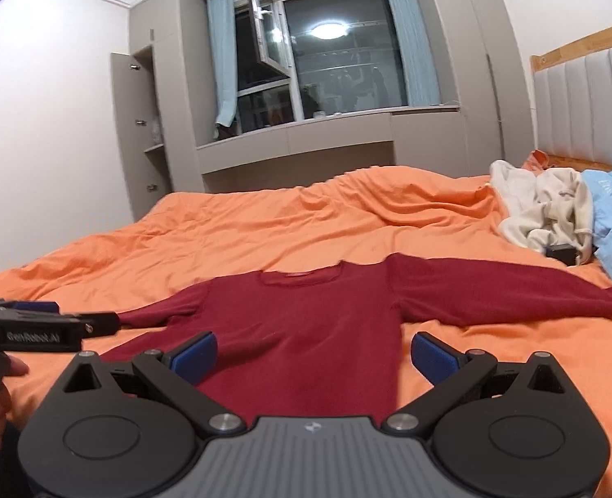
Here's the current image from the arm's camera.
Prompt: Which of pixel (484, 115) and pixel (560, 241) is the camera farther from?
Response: pixel (484, 115)

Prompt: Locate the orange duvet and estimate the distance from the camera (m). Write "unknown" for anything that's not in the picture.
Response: (270, 231), 1.00 m

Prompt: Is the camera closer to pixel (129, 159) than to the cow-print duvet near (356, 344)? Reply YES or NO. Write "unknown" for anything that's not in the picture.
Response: unknown

